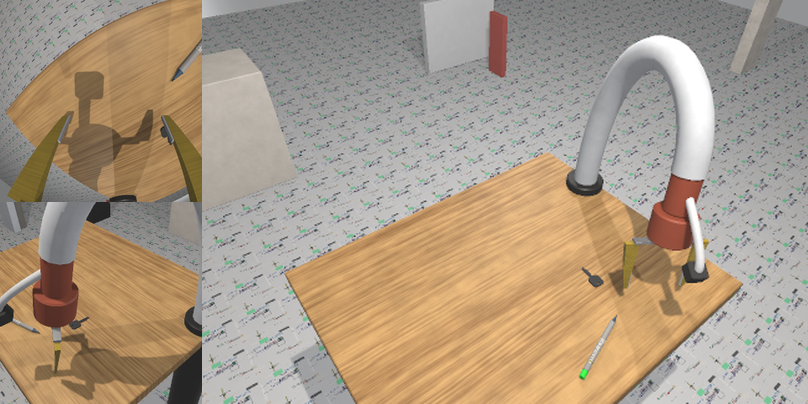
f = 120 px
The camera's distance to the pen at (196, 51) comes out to 11 centimetres.
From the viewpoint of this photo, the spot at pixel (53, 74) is 14 centimetres away.
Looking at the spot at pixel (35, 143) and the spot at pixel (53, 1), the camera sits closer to the spot at pixel (35, 143).
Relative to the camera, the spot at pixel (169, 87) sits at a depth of 14 centimetres.
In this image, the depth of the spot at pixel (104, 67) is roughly 13 centimetres.
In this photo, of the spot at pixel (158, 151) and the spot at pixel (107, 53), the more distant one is the spot at pixel (158, 151).
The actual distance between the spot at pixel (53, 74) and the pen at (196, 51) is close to 20 centimetres.
